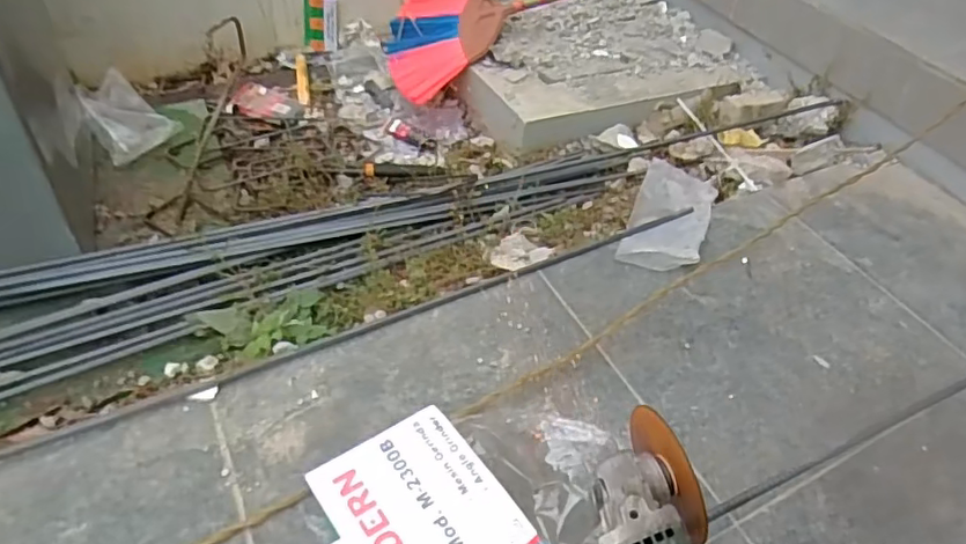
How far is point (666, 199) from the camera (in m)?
0.926
